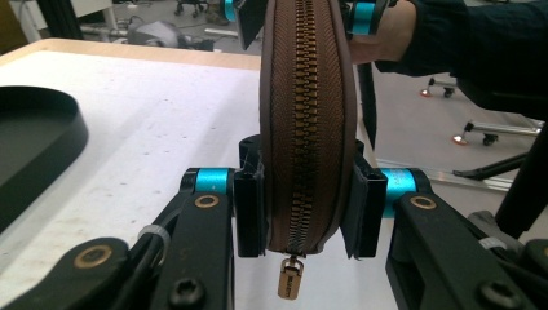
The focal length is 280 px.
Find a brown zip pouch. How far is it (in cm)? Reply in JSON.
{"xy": [309, 106], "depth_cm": 8.1}
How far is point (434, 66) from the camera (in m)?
0.29
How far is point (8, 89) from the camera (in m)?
0.29
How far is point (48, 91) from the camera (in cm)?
29.8
